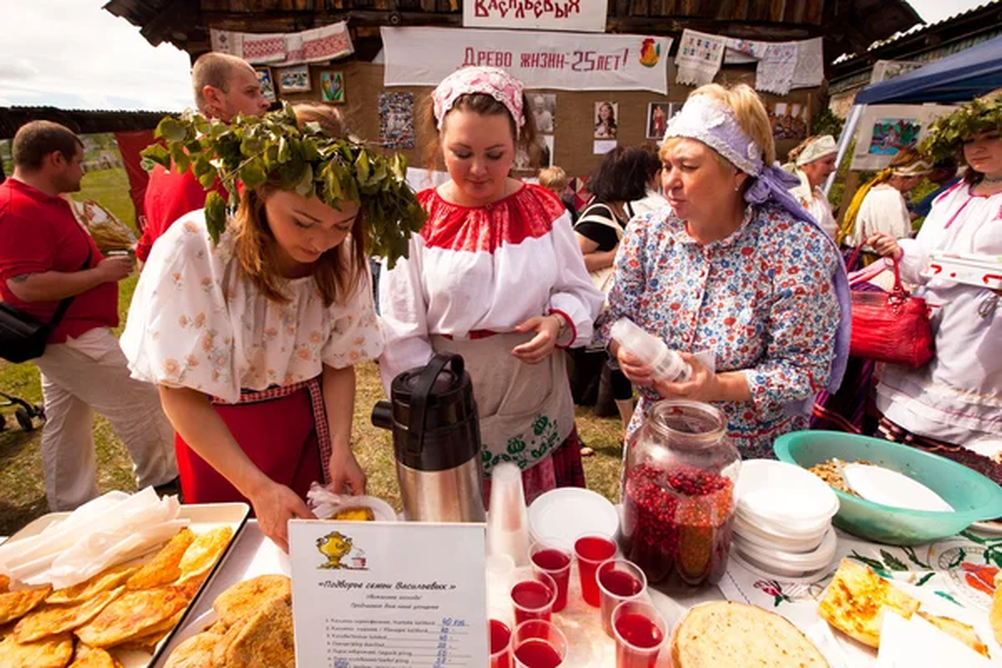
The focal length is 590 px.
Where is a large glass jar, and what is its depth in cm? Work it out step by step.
Location: (680, 493)
Edge pixels: (677, 583), (682, 399)
Apparent span = √((682 − 677)² + (583 − 399)²) = 184 px
Physical span ≈ 25.8 cm
Distance from the camera = focal length × physical span ÷ apparent span = 590 × 25.8 ÷ 184 = 82.7 cm
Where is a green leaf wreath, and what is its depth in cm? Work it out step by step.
Location: (296, 169)
Edge pixels: (156, 132), (423, 209)
Apparent span = √((423 − 156)² + (209 − 132)²) = 278 px
Physical span ≈ 40.6 cm
Distance from the camera = focal length × physical span ÷ apparent span = 590 × 40.6 ÷ 278 = 86.2 cm
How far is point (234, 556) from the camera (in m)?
0.990
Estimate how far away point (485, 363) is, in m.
1.235
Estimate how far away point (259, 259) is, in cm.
94.4
